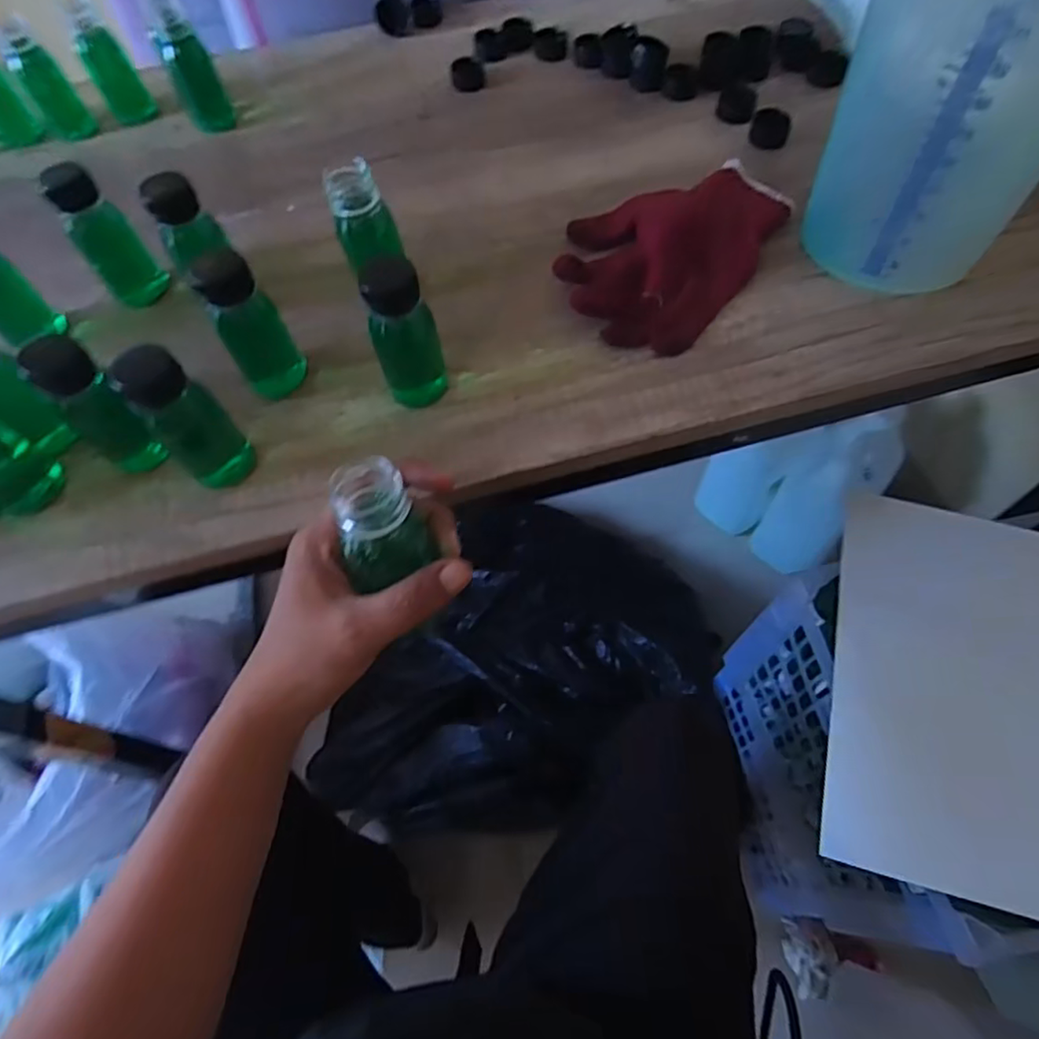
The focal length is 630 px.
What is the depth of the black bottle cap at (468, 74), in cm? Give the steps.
Endpoints: (468, 56), (468, 92)
True size ≈ 3.4 cm
Size in pixels = 92 - 56 = 36 px
Depth = focal length · true size / size in pixels = 630 · 3.4 / 36 = 59.5 cm
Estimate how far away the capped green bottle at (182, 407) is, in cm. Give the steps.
Endpoints: (129, 349), (240, 483)
True size ≈ 9.9 cm
Size in pixels = √((240 - 129)² + (483 - 349)²) = 174 px
Depth = focal length · true size / size in pixels = 630 · 9.9 / 174 = 35.8 cm
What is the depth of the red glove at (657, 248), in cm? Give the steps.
Endpoints: (745, 173), (601, 336)
True size ≈ 15.8 cm
Size in pixels = √((745 - 601)² + (336 - 173)²) = 217 px
Depth = focal length · true size / size in pixels = 630 · 15.8 / 217 = 45.9 cm
